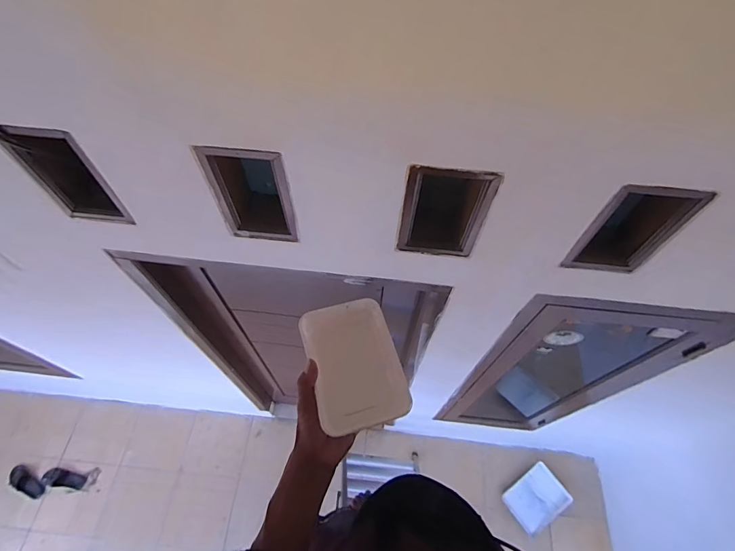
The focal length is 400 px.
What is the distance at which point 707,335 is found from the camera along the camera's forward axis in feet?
3.528

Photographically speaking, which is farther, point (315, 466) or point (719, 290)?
point (719, 290)

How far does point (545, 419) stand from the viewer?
210.3 centimetres

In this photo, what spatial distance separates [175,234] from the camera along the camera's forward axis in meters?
1.084

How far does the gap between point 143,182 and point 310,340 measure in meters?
0.689

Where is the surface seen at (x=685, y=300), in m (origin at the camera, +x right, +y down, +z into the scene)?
(0.760, 0.062, 0.968)

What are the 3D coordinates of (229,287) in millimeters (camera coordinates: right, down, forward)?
(-483, 43, 1414)

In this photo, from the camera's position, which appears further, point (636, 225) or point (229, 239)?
point (229, 239)

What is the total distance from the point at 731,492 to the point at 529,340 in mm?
972

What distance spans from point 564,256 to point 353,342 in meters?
0.524

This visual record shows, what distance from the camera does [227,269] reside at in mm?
1381

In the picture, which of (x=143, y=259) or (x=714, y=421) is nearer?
(x=143, y=259)

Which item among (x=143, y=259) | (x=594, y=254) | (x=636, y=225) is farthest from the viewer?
(x=143, y=259)

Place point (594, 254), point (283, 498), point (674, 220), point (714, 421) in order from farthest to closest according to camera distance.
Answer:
1. point (714, 421)
2. point (594, 254)
3. point (674, 220)
4. point (283, 498)

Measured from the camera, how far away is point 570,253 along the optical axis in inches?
32.58

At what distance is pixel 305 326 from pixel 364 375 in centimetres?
10.5

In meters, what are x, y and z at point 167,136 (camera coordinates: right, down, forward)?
(-0.462, -0.321, 0.933)

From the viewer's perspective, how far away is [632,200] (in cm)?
80.7

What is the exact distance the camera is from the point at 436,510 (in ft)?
1.806

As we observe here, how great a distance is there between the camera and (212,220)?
3.648 ft

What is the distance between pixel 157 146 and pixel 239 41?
33.8 cm

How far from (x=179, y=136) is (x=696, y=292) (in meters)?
1.255

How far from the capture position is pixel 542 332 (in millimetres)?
1192
